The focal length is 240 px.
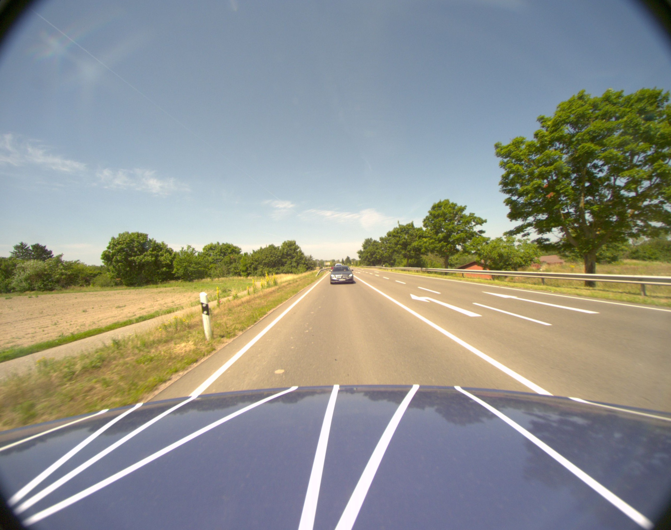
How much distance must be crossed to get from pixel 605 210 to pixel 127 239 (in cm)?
6565

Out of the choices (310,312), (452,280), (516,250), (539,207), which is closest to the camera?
(310,312)

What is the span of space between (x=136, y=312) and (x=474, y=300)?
72.4 feet

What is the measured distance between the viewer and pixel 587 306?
787 cm

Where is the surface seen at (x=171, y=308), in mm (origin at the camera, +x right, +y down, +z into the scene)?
(-13045, 3219, 18566)

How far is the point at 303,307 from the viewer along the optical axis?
9.56 metres

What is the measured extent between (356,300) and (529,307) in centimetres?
622

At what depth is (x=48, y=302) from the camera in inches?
1103

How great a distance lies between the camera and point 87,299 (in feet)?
94.9

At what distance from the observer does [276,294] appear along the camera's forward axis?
557 inches

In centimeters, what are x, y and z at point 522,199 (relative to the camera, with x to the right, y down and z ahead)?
(1134, -417, 1437)

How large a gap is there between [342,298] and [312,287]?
6.32 m

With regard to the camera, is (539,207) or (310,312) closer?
(310,312)

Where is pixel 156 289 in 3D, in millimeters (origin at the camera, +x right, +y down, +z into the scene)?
(-29413, 3609, 38479)

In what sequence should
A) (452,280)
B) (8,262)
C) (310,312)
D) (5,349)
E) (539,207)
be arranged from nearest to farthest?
(310,312) → (5,349) → (539,207) → (452,280) → (8,262)

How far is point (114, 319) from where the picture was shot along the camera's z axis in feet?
49.9

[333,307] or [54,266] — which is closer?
[333,307]

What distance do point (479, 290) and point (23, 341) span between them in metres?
22.4

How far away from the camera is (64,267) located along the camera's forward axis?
48056 millimetres

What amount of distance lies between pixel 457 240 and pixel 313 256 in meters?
53.9

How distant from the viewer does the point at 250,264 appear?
5159cm

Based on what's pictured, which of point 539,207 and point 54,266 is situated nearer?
point 539,207

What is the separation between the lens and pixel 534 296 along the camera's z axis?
10084mm
